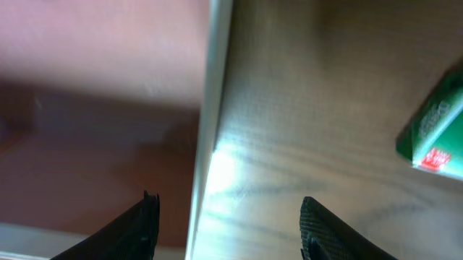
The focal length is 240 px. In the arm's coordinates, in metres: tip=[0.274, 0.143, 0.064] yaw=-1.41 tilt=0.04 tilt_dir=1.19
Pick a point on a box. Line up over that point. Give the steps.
Box: at (430, 140)
Going straight down, the gripper lands at: (233, 134)
Gap right in the image: about 0.113 m
Gap up in the image: about 0.011 m, ignoring height (the point only appears below the landing spot because of the viewpoint)
Image right, in the arm's axes = (cos(yaw), sin(yaw)) = (cos(-1.41), sin(-1.41)) = (0.160, -0.987)
Image up, in the arm's axes = (-sin(yaw), cos(yaw)) = (0.987, 0.160)
Move = gap right * image right + gap up * image up = 0.113 * (0.160, -0.987) + 0.011 * (0.987, 0.160) = (0.029, -0.110) m
Target = tip + move = (0.274, 0.143) + (0.029, -0.110) = (0.303, 0.033) m
Distance to move = sqrt(0.029^2 + (-0.110)^2) = 0.114 m
Lined up already (within 0.02 m)? 0.114 >= 0.02, so no
